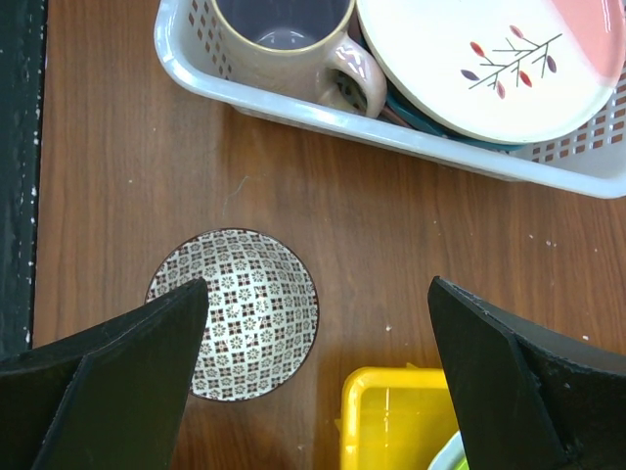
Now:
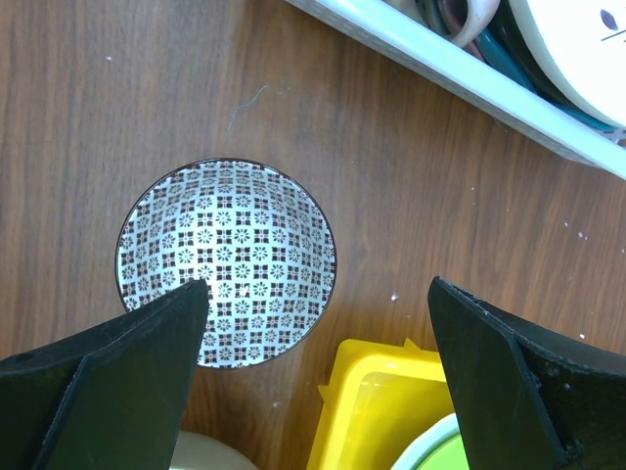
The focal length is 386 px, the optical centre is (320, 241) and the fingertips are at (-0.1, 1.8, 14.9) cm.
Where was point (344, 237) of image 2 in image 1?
[332, 282]
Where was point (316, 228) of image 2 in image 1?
[296, 271]
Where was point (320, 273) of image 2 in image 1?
[307, 308]
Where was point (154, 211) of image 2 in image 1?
[169, 281]
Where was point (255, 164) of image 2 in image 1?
[239, 229]
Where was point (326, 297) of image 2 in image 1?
[314, 325]
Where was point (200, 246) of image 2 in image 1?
[212, 308]
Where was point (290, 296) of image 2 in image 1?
[290, 335]
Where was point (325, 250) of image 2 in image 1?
[307, 288]
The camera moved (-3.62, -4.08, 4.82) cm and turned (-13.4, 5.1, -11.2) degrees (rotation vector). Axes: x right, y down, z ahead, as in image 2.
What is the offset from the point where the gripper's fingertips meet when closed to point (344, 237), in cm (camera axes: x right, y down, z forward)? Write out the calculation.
Match in image 1: (332, 282)
Lens distortion: small
Without the rotation = (332, 282) rotated by (13.4, -5.1, 11.2) degrees = (298, 190)
Parallax in y = 190 - 237 = -47 px
Pixels from centre = 190 - 241 = -51 px
Depth = (focal length * move down - pixels from centre * move ahead) / parallax = (386 * (-4.08) - (-51) * 4.82) / (-47) = (-1574.88 - (-245.82)) / (-47) = -1329.06 / (-47) = 28.3 cm
Right of the camera = (x - centre x) * depth / focal length = (344 - 320) * 28.3 / 386 = 1.8 cm
Down from the camera = (y - centre y) * depth / focal length = (237 - 241) * 28.3 / 386 = -0.3 cm
Offset = (right, down, depth) - fingertips = (1.8, -0.3, 28.3) - (-0.1, 1.8, 14.9) = (1.9, -2.1, 13.4) cm
Would closing now pinch that exact spot? no
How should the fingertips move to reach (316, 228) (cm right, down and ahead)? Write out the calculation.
Match in image 1: (296, 271)
Lens distortion: small
Without the rotation = (296, 271) rotated by (13.4, -5.1, 11.2) degrees = (264, 172)
Parallax in y = 172 - 228 = -56 px
Pixels from centre = 172 - 241 = -69 px
Depth = (focal length * move down - pixels from centre * move ahead) / parallax = (386 * (-4.08) - (-69) * 4.82) / (-56) = (-1574.88 - (-332.58)) / (-56) = -1242.3 / (-56) = 22.2 cm
Right of the camera = (x - centre x) * depth / focal length = (316 - 320) * 22.2 / 386 = -0.2 cm
Down from the camera = (y - centre y) * depth / focal length = (228 - 241) * 22.2 / 386 = -0.7 cm
Offset = (right, down, depth) - fingertips = (-0.2, -0.7, 22.2) - (-0.1, 1.8, 14.9) = (-0.1, -2.5, 7.3) cm
Would closing now pinch that exact spot? no
